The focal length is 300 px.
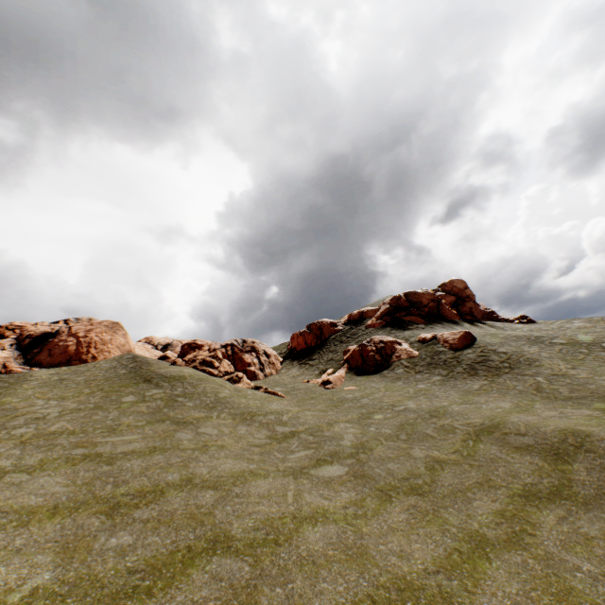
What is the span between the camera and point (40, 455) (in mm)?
11844

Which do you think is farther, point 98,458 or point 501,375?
point 501,375

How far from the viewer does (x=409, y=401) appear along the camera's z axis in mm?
20219

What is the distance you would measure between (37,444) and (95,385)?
951cm

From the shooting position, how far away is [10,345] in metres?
30.5

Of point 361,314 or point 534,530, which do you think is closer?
point 534,530

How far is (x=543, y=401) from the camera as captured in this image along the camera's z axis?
16969 mm

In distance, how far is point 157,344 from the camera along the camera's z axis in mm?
65062

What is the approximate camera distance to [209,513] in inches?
356

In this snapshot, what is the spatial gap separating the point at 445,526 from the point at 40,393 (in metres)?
23.7

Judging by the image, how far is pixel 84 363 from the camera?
2895 cm

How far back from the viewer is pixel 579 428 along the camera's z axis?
42.4 ft

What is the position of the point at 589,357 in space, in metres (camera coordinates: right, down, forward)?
(21.06, 4.06, 22.20)

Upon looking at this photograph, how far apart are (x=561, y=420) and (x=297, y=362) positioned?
27827 millimetres

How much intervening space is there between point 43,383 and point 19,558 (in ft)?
64.5

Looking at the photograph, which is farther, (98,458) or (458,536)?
(98,458)

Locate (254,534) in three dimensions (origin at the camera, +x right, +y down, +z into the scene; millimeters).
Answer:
(-1311, 6371, 8305)

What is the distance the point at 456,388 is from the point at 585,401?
673cm

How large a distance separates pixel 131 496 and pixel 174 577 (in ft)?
12.3

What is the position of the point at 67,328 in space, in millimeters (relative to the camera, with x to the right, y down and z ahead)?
(-26063, 2884, 33562)

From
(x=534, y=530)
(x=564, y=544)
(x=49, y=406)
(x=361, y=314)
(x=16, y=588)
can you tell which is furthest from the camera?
(x=361, y=314)

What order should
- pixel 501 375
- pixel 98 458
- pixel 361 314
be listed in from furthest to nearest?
pixel 361 314
pixel 501 375
pixel 98 458

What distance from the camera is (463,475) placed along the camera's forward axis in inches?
448
